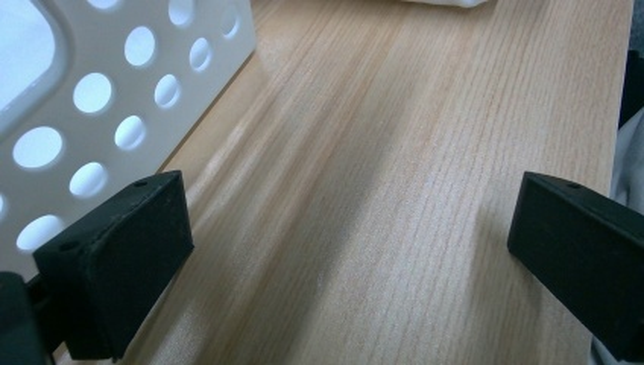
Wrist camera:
Prompt: depth from camera for the point at (383, 134)
A rough figure will do. Say it as you would aloud.
Response: one hundred thirteen millimetres

Prompt: Tell me the distance from the viewpoint to the point at (207, 320). A rough figure will do. Say it as you would aloud.
Response: eighty-eight millimetres

Prompt: I need to know which of the point at (477, 75) and the point at (176, 225) is farther from the camera.
Response: the point at (477, 75)

Prompt: Give the depth of the point at (470, 136) relative to the camera. A rough figure will do. Say it as you would aloud.
Response: one hundred thirteen millimetres

